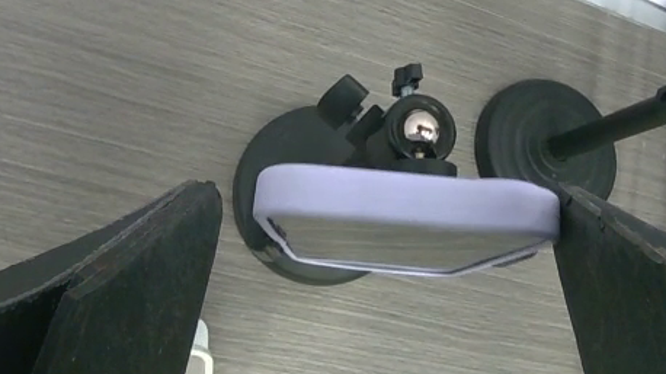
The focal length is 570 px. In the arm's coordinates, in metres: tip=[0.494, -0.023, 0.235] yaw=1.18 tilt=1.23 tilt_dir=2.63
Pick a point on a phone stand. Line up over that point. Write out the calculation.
Phone stand: at (294, 197)
Spot straight below the gripper: (384, 198)
Offset right in the picture ≈ -0.027 m
Offset up in the picture ≈ -0.007 m
Picture right, in the arm's axes = (cos(yaw), sin(yaw)) = (cos(1.18), sin(1.18)) = (0.381, 0.925)
Picture up, in the arm's axes = (-sin(yaw), cos(yaw)) = (-0.925, 0.381)
Move = offset right · picture right + offset up · picture up = -0.027 · (0.381, 0.925) + (-0.007) · (-0.925, 0.381) = (-0.004, -0.028) m
Goal = tip + move = (0.494, -0.023) + (-0.004, -0.028) = (0.490, -0.051) m
Length of the move = √((-0.004)² + (-0.028)²) = 0.028 m
Lined up already (within 0.02 m)? 0.028 ≥ 0.02, so no
